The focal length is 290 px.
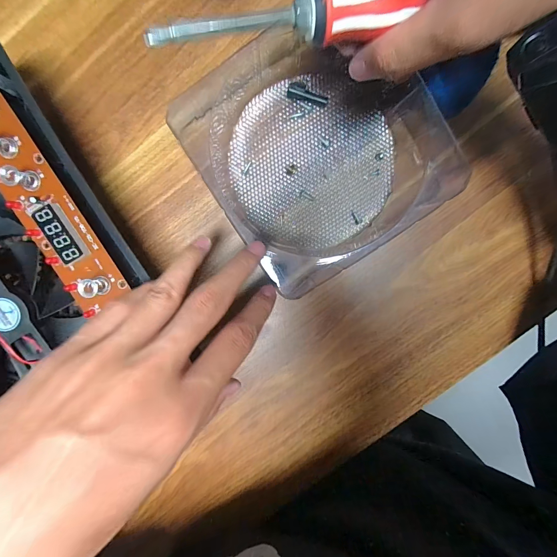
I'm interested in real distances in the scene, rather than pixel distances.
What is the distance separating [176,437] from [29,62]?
31.1 centimetres

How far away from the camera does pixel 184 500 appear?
0.282 metres

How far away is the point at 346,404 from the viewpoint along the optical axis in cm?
27.1

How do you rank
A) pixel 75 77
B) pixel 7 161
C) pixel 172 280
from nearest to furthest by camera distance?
pixel 172 280
pixel 7 161
pixel 75 77

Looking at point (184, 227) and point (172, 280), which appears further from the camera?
point (184, 227)

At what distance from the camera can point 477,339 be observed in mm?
264

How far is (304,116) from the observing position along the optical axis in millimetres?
239

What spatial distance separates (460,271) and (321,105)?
186mm

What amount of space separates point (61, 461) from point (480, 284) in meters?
0.309

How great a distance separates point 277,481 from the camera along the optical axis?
284 millimetres

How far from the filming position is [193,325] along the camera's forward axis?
14.4 centimetres

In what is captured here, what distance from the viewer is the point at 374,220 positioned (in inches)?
9.73

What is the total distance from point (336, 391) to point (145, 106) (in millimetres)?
300

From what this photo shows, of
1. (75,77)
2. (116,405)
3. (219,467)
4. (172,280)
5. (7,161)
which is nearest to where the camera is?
(116,405)

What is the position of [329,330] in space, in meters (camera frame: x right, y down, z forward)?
(0.046, 0.047, 0.262)

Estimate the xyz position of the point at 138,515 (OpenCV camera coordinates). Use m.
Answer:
(-0.139, 0.234, 0.284)

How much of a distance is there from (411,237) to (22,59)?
354mm

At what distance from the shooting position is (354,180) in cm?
24.5

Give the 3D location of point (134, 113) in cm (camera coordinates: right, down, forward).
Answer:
(-11.9, -13.7, 23.8)

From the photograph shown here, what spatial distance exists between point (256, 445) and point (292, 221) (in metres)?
0.214

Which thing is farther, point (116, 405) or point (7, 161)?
point (7, 161)

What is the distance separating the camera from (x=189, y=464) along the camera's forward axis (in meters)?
0.281
